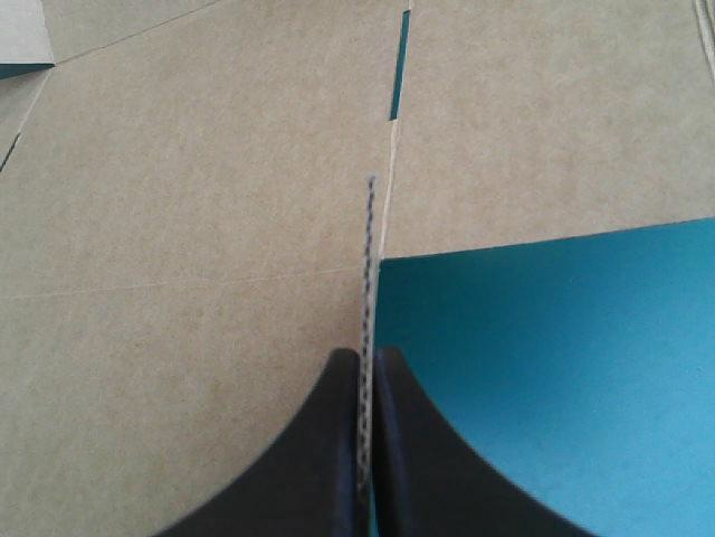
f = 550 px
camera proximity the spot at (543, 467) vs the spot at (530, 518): the spot at (530, 518)
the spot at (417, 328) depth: 30.1 centimeters
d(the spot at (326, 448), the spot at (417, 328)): 22.5 centimeters
